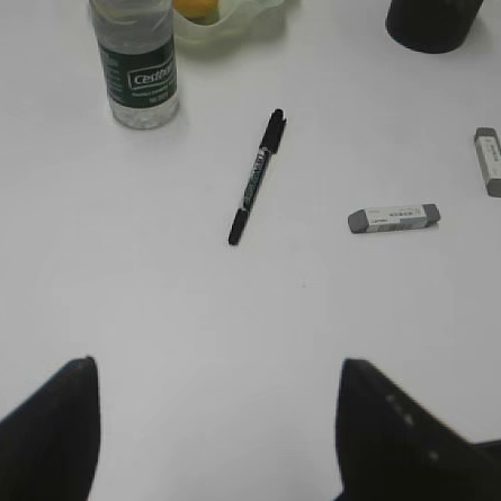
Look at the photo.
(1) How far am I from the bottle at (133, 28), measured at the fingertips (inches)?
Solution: 13 in in a straight line.
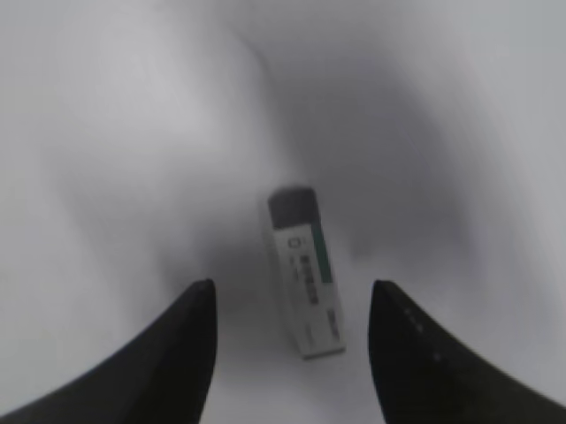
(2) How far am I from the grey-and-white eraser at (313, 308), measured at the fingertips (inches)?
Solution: 1 in in a straight line.
